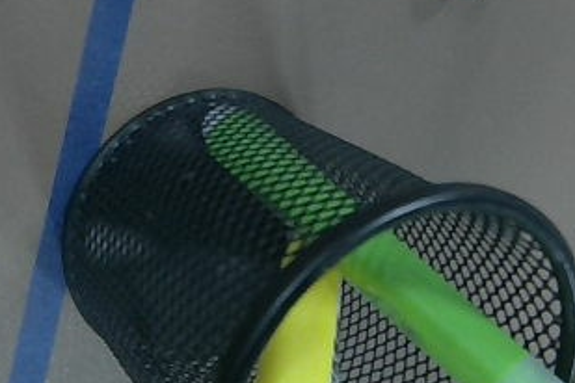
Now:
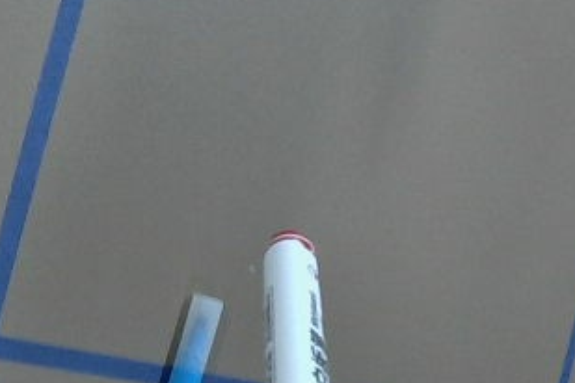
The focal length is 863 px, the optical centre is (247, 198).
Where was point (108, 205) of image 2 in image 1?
out of view
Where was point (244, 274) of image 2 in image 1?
out of view
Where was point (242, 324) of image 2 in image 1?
out of view
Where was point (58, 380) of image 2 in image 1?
out of view
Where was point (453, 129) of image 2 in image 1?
out of view
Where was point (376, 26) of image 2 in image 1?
out of view
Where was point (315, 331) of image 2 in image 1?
out of view
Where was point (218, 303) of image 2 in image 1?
out of view
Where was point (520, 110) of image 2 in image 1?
out of view
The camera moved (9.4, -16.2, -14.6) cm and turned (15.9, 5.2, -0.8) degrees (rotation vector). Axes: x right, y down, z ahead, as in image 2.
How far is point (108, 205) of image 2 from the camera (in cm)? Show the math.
In image 1: out of view, so can't triangulate
Estimated depth ~ 39.1 cm
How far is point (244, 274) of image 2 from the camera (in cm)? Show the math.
In image 1: out of view, so can't triangulate
Estimated depth ~ 43.5 cm
